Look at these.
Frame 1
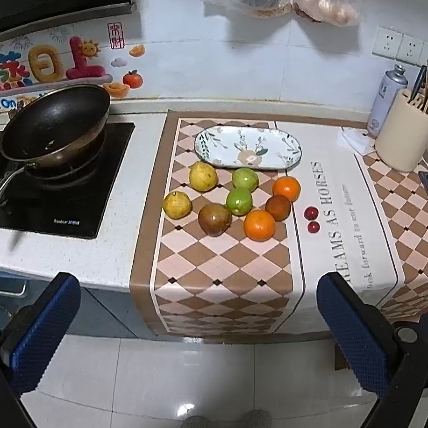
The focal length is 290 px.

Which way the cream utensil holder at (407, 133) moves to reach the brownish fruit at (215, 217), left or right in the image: left.
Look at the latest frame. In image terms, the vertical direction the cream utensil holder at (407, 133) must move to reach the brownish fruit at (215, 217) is down.
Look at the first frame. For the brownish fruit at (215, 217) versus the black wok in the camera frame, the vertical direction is down.
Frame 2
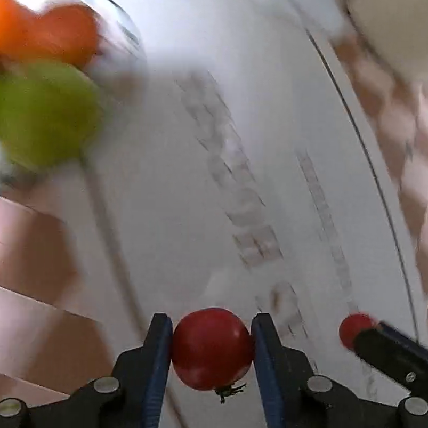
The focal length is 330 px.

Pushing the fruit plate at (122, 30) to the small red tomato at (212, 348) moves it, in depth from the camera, closer
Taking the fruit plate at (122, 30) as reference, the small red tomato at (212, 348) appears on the right side in the photo.
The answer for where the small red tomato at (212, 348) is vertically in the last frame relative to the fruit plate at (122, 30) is down.
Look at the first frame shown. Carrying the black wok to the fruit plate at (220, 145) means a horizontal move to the right in the frame.
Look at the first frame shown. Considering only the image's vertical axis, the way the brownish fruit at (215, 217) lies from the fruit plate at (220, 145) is down.
